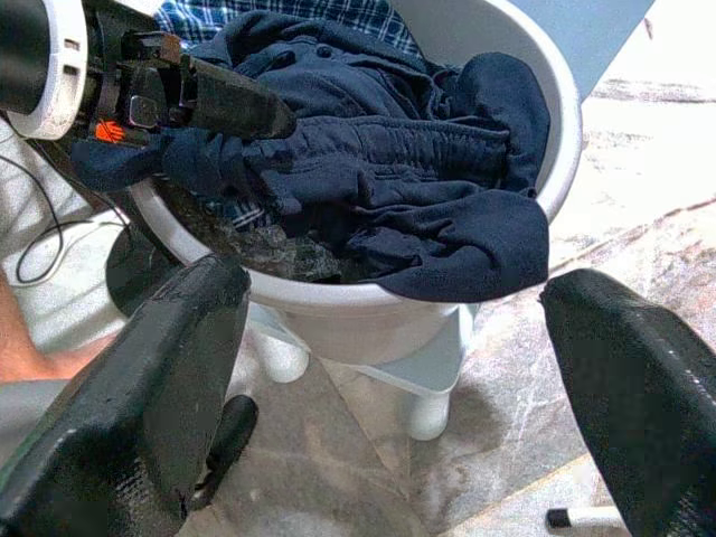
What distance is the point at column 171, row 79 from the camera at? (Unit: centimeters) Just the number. 19.6
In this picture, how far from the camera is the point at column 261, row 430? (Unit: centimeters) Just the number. 79.8
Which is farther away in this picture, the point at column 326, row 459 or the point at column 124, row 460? point at column 326, row 459
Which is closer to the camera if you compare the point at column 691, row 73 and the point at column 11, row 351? point at column 11, row 351
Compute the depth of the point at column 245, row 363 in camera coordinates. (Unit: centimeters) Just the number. 85.2
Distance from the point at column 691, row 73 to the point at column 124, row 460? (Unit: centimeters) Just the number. 141.3
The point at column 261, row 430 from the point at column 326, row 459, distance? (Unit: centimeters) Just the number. 12.7
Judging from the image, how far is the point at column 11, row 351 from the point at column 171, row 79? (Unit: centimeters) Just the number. 70.6
